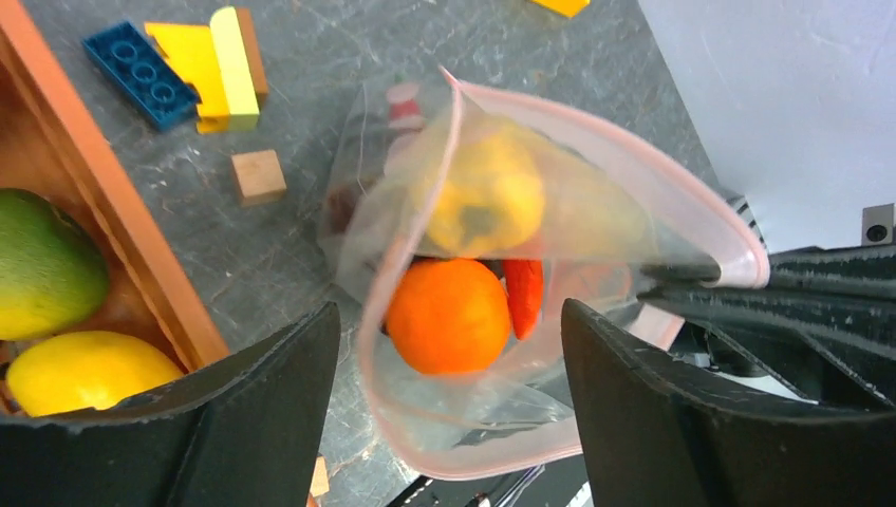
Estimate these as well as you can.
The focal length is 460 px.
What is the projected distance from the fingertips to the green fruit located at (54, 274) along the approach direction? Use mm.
Looking down the gripper's axis, the fingertips are behind the green fruit located at (54, 274) by 46 millimetres.

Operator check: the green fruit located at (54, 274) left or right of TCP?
The green fruit located at (54, 274) lies to the gripper's left.

